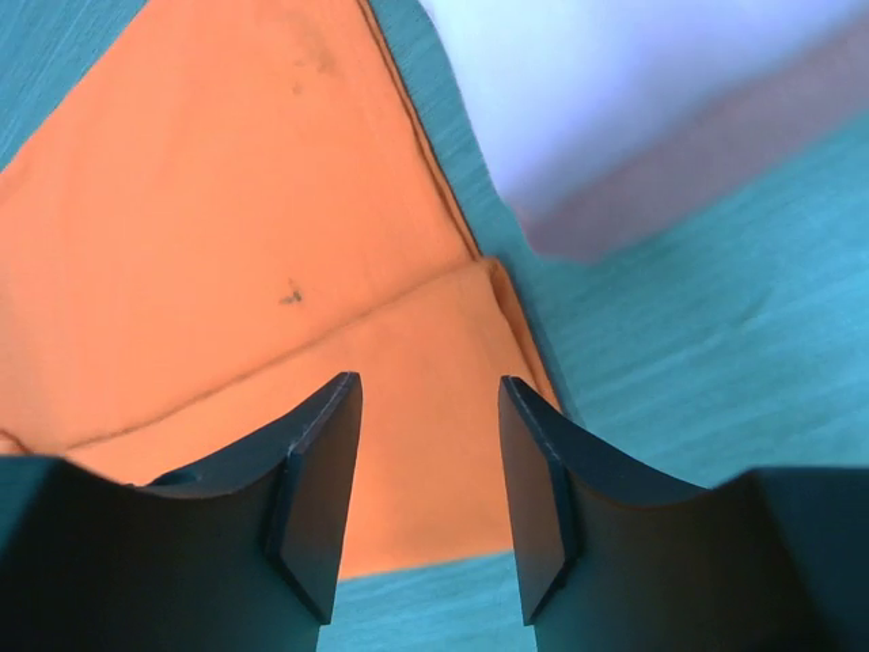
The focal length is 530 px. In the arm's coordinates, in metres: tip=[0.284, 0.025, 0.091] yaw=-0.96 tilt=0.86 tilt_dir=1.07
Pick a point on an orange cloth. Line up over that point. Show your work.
Orange cloth: pixel (234, 230)
Where the gripper would land: (517, 348)
Error right in the image: about -0.156 m
Error up in the image: about 0.051 m
Image right, in the arm's axes = (cos(yaw), sin(yaw)) = (cos(-0.96), sin(-0.96)) = (0.574, -0.819)
Image up, in the arm's axes = (-sin(yaw), cos(yaw)) = (0.819, 0.574)
Move = error right * image right + error up * image up = -0.156 * (0.574, -0.819) + 0.051 * (0.819, 0.574) = (-0.048, 0.157) m
New position = tip + move = (0.284, 0.025) + (-0.048, 0.157) = (0.236, 0.182) m
Length of the move = sqrt((-0.048)^2 + 0.157^2) = 0.164 m
Lined up to begin with (within 0.02 m)? 0.164 >= 0.02, so no
